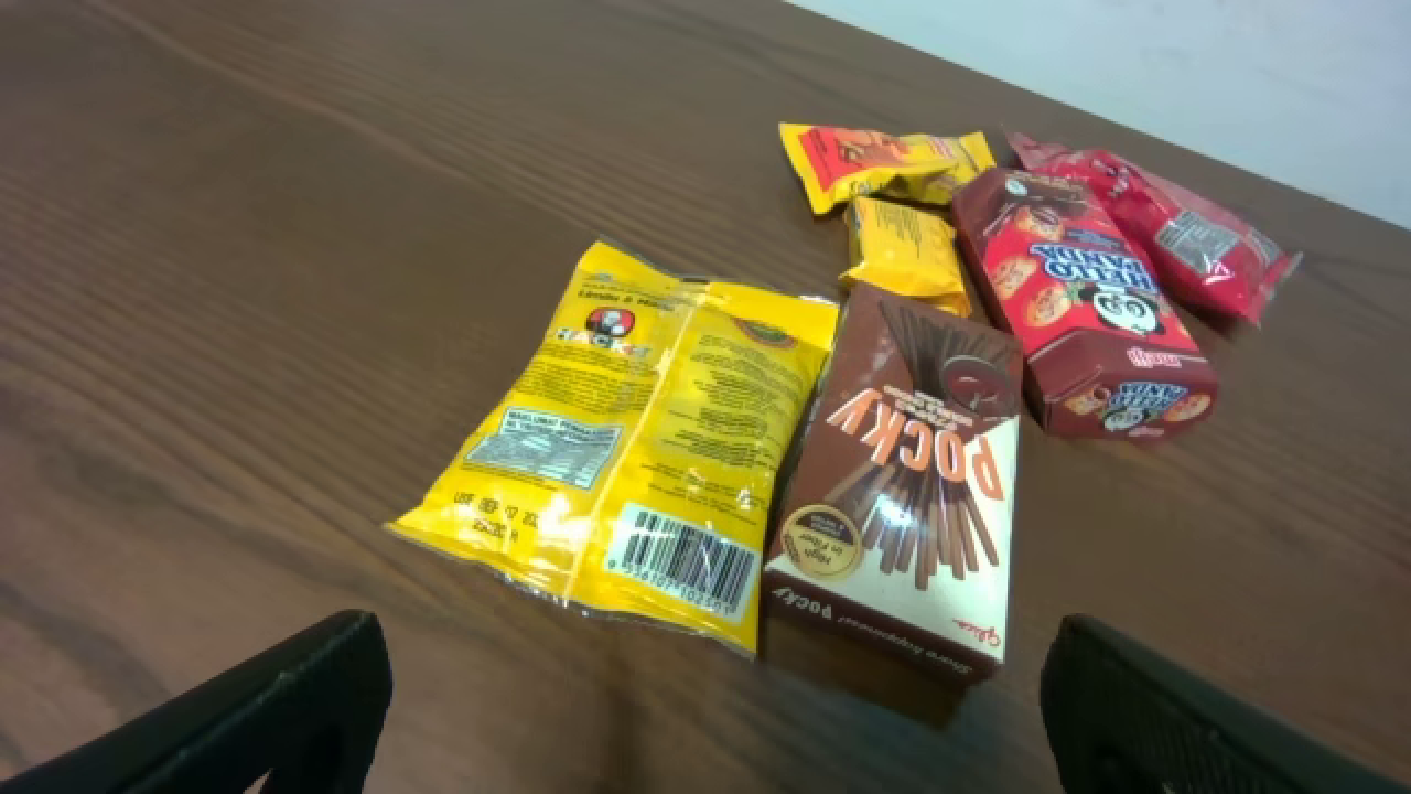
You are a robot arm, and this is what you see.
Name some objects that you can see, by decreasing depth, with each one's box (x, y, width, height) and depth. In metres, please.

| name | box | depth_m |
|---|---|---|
| yellow snack bag | [780, 124, 214, 90] | 0.374 |
| red snack packet | [1008, 135, 293, 189] | 0.358 |
| yellow snack bag | [840, 196, 130, 122] | 0.331 |
| brown Pocky box | [955, 170, 262, 271] | 0.281 |
| brown Pocky box | [763, 285, 260, 399] | 0.226 |
| yellow snack bag | [388, 243, 450, 410] | 0.223 |

